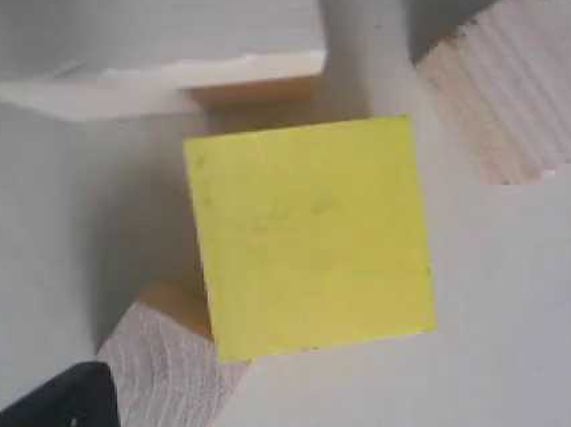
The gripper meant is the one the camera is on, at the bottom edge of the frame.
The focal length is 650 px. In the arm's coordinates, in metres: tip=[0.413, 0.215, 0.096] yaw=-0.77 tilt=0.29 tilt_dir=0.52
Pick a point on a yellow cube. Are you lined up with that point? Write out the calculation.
Yellow cube: at (310, 212)
Where the gripper would land: (357, 331)
Gap right in the image: about -0.013 m
Gap up in the image: about 0.032 m
Image right, in the arm's axes = (cos(yaw), sin(yaw)) = (cos(-0.77), sin(-0.77)) = (0.718, -0.696)
Image up, in the arm's axes = (-sin(yaw), cos(yaw)) = (0.696, 0.718)
Move = gap right * image right + gap up * image up = -0.013 * (0.718, -0.696) + 0.032 * (0.696, 0.718) = (0.013, 0.032) m
New position = tip + move = (0.413, 0.215) + (0.013, 0.032) = (0.426, 0.247) m
Distance to move = sqrt(0.013^2 + 0.032^2) = 0.035 m
Lined up (within 0.02 m)? 0.035 >= 0.02, so no
